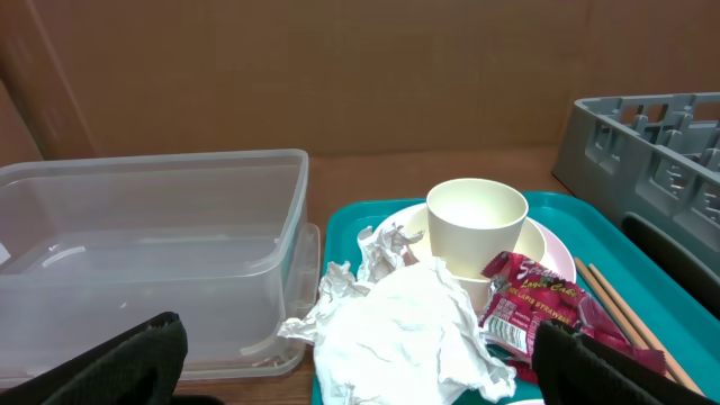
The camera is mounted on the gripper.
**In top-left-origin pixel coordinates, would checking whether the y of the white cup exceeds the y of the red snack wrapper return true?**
no

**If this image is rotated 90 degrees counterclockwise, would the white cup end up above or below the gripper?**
above

